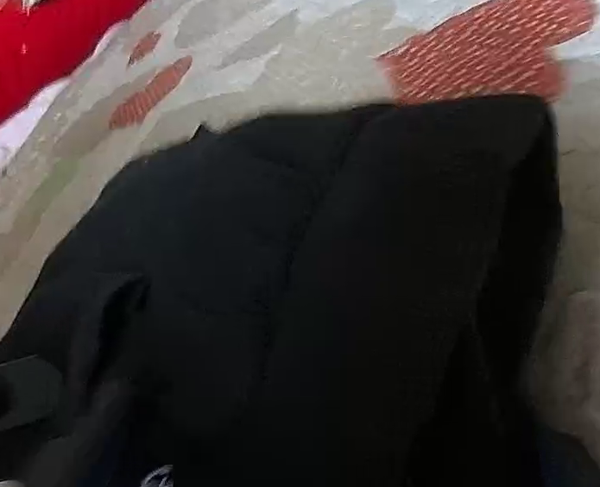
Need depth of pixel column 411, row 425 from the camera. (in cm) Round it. 8
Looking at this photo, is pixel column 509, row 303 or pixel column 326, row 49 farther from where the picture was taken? pixel column 326, row 49
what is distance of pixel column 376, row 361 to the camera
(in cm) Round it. 9
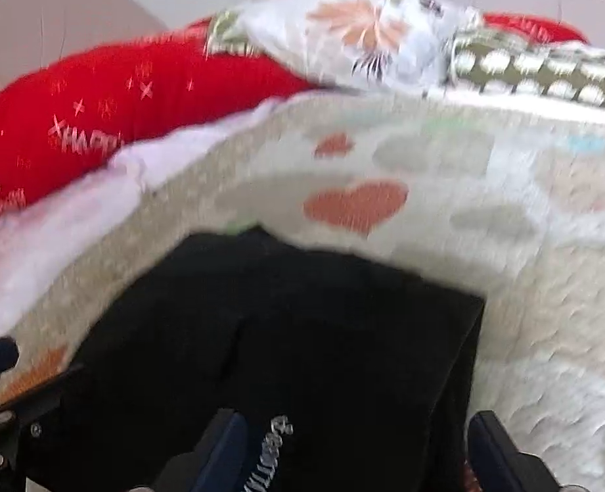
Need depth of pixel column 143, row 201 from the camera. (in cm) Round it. 47
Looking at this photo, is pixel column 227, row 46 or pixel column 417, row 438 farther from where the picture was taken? pixel column 227, row 46
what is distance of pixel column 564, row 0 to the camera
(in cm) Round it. 135
